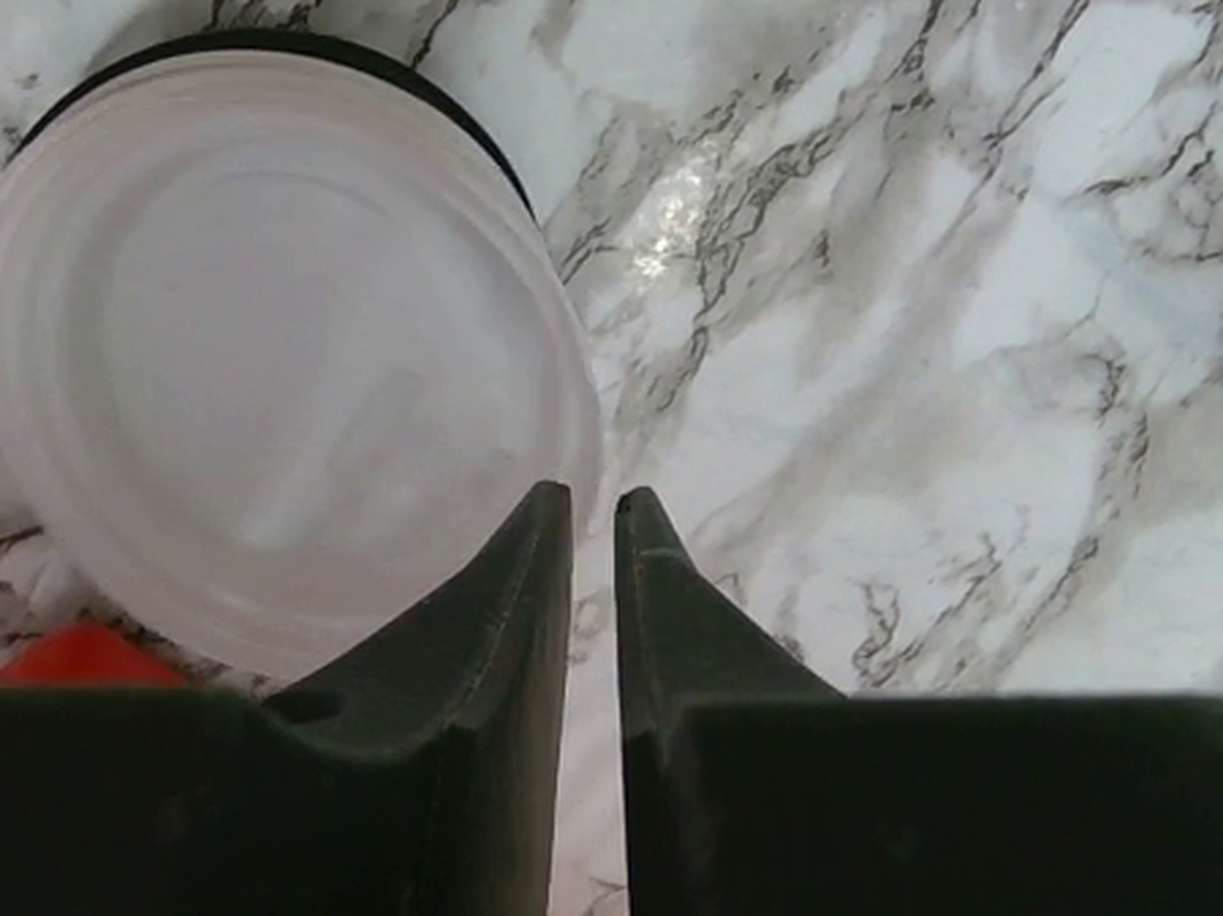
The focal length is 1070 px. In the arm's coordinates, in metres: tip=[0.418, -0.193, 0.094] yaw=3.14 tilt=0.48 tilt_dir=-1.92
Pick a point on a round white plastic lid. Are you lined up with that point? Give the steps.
Round white plastic lid: pixel (270, 332)
Spot straight below the gripper: (542, 316)
Gap right in the image ≈ -0.048 m
Gap up in the image ≈ 0.013 m
Image right, in the arm's axes = (cos(yaw), sin(yaw)) = (cos(3.14), sin(3.14)) = (-1.000, 0.002)
Image up, in the arm's axes = (-sin(yaw), cos(yaw)) = (-0.002, -1.000)
Move = gap right * image right + gap up * image up = -0.048 * (-1.000, 0.002) + 0.013 * (-0.002, -1.000) = (0.048, -0.013) m
Target = tip + move = (0.418, -0.193) + (0.048, -0.013) = (0.466, -0.206) m
Distance to move = sqrt(0.048^2 + (-0.013)^2) = 0.050 m
Lined up (within 0.02 m)? 0.050 >= 0.02, so no
